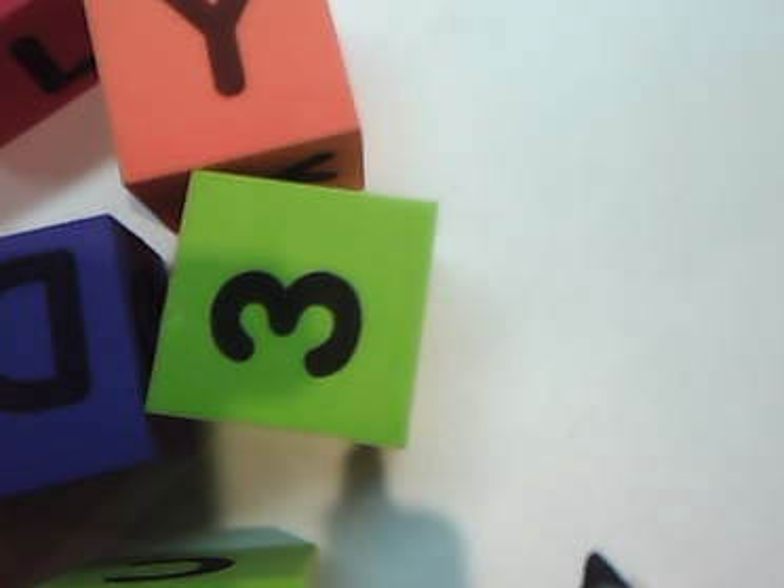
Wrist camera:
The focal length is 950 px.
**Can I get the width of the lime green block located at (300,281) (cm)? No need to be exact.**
5cm

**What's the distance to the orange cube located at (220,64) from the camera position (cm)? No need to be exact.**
20cm

